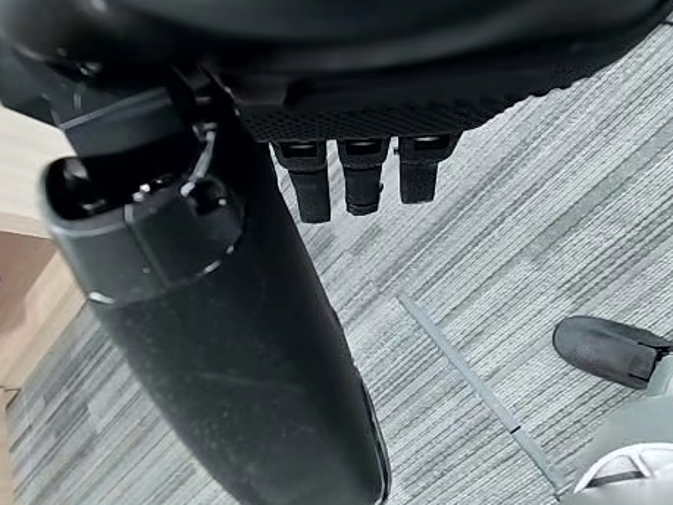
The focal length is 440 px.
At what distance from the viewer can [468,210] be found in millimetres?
658

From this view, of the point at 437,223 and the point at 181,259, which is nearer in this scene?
the point at 181,259

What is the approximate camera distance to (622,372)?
1.742 ft

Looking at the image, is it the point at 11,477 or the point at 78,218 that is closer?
the point at 78,218

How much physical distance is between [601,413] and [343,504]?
572 mm

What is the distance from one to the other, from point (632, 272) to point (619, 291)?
27 mm

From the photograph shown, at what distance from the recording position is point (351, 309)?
0.742m

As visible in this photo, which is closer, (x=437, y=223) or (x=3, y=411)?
(x=437, y=223)

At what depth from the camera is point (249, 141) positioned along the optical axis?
0.069 m

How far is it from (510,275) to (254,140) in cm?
60.6

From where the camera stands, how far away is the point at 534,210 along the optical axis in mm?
615

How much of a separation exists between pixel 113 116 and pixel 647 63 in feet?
2.282

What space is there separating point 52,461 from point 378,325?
39.72 inches

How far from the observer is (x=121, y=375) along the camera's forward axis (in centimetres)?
106.1

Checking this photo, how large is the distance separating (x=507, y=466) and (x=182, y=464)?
0.639 metres

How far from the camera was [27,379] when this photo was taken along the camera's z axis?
3.830ft

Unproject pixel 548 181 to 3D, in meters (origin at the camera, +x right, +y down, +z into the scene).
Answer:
(0.284, -0.096, 0.609)

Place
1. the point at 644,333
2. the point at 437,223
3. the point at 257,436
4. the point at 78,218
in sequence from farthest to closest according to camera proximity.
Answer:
the point at 437,223 > the point at 644,333 > the point at 257,436 > the point at 78,218

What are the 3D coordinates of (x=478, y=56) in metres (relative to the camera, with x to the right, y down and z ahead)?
(0.018, -0.025, 0.056)

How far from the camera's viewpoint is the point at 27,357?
1.117 meters

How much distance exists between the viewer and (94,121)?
0.192 ft

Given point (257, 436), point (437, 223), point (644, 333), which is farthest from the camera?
point (437, 223)

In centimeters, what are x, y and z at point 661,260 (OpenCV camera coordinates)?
(38.1, 0.9, 54.1)
